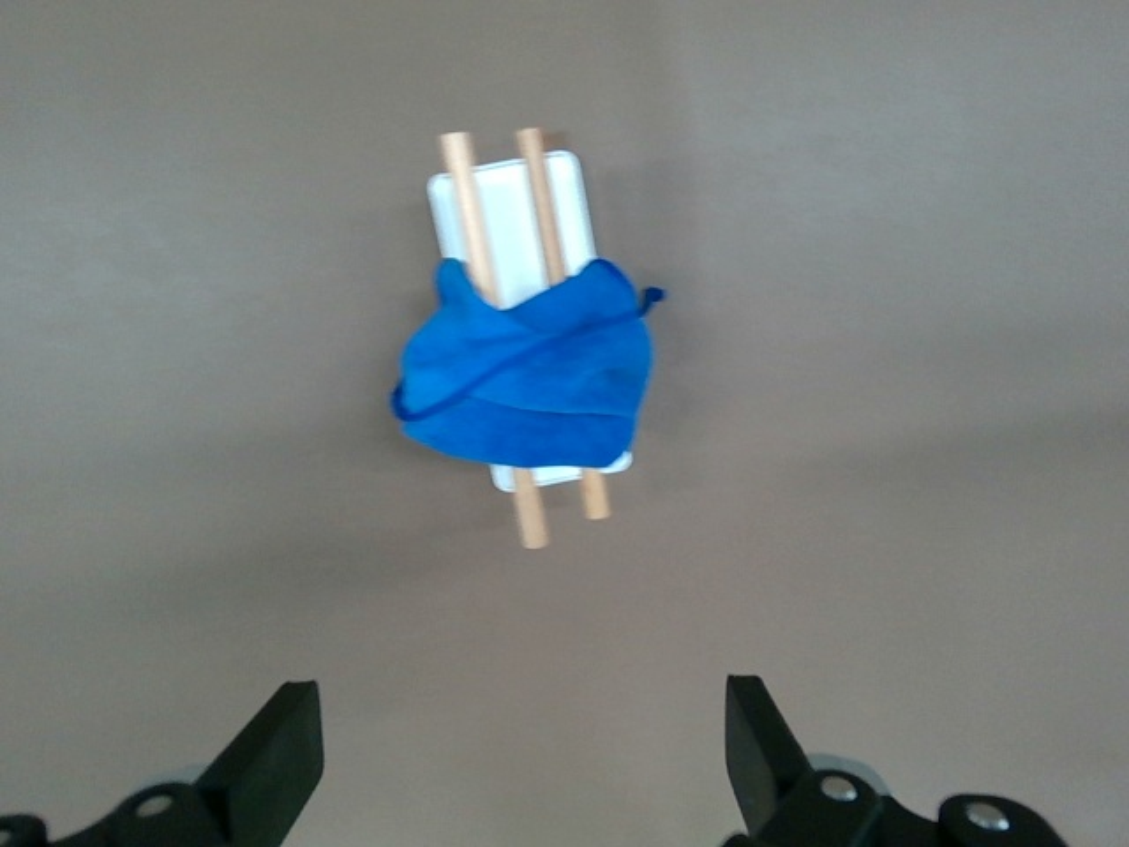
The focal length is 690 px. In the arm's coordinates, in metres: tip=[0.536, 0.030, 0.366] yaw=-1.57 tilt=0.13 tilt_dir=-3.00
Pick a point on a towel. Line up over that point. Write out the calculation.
Towel: pixel (526, 371)
Spot straight below the gripper: (544, 448)
Error right in the picture ≈ -0.007 m
Error up in the picture ≈ 0.048 m
Picture right, in the arm's axes = (cos(yaw), sin(yaw)) = (cos(-1.57), sin(-1.57)) = (0.001, -1.000)
Picture up, in the arm's axes = (-sin(yaw), cos(yaw)) = (1.000, 0.001)
Move = error right · picture right + error up · picture up = -0.007 · (0.001, -1.000) + 0.048 · (1.000, 0.001) = (0.048, 0.007) m
New position = tip + move = (0.536, 0.030) + (0.048, 0.007) = (0.584, 0.037) m
Length of the move = √(0.048² + 0.007²) = 0.049 m
Lined up before moving (within 0.02 m)? 0.049 ≥ 0.02, so no
